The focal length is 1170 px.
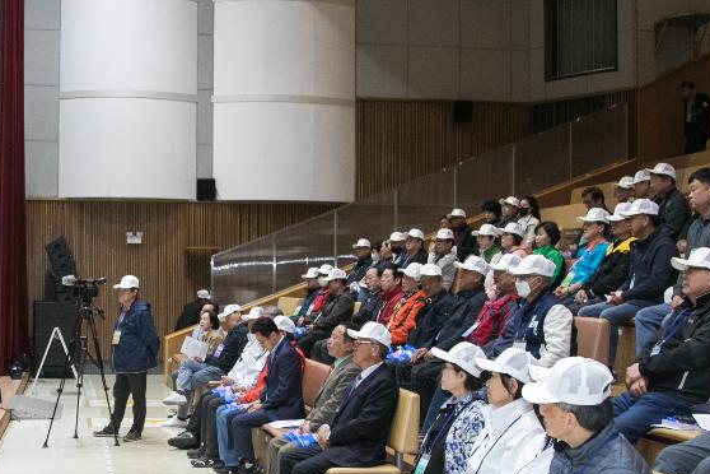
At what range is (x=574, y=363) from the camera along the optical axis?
3609mm

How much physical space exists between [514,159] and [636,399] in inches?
352

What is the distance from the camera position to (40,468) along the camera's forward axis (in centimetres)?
897

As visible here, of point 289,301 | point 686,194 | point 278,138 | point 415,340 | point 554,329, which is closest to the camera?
point 554,329

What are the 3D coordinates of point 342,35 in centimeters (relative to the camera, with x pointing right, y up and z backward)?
(-20, 294, -1731)

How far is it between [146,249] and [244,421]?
879 centimetres

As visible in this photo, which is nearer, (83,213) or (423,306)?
(423,306)

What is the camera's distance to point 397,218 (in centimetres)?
1422

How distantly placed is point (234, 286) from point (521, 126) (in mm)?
5296

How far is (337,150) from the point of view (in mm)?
17255

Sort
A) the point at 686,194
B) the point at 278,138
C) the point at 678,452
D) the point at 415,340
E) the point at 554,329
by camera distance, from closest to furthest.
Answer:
the point at 678,452
the point at 554,329
the point at 415,340
the point at 686,194
the point at 278,138

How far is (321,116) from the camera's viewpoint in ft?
56.3

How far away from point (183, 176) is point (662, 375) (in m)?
11.9

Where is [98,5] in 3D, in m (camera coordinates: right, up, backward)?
(-3.65, 3.29, -16.50)

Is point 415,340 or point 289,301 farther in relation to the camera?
point 289,301

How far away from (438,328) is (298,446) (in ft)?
7.36

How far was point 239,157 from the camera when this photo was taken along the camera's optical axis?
1692 cm

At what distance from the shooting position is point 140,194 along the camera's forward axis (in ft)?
54.3

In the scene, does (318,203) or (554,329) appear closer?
(554,329)

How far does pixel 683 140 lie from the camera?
1611cm

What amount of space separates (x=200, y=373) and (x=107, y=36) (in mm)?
7044

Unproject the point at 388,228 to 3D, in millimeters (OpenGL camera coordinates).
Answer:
(391, 95, -14263)

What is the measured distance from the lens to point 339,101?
17.3 m
